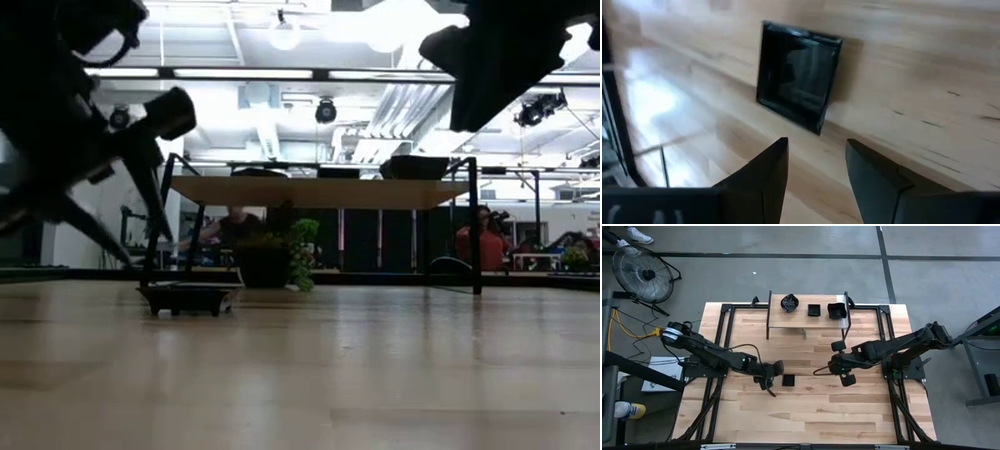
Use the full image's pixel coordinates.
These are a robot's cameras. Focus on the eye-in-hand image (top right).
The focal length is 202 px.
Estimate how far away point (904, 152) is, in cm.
12.1
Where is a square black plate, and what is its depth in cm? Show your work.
Location: (798, 74)
Endpoints: (782, 115), (803, 29)
Apparent span = sqrt((803 - 782)^2 + (115 - 29)^2) = 89 px
Physical span ≈ 6.7 cm
Distance from the camera = focal length * physical span / apparent span = 202 * 6.7 / 89 = 15.2 cm
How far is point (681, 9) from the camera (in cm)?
23.1
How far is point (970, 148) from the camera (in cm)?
10.1
